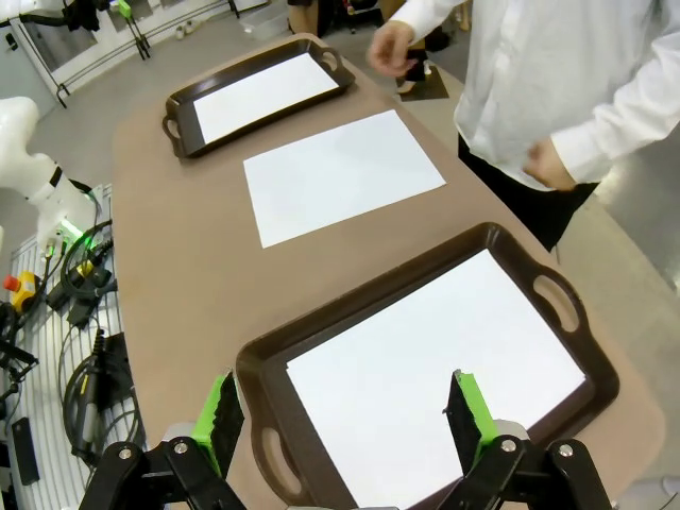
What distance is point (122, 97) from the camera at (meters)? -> Its depth is about 2.820 m.
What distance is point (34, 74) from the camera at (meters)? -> Its depth is about 2.924 m.
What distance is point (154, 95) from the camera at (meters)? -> Its depth is about 2.673 m.
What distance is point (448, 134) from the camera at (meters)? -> Its depth is about 1.795 m.
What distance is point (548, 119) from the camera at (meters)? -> Its depth is about 0.553 m.
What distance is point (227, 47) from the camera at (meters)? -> Its depth is about 2.879 m.
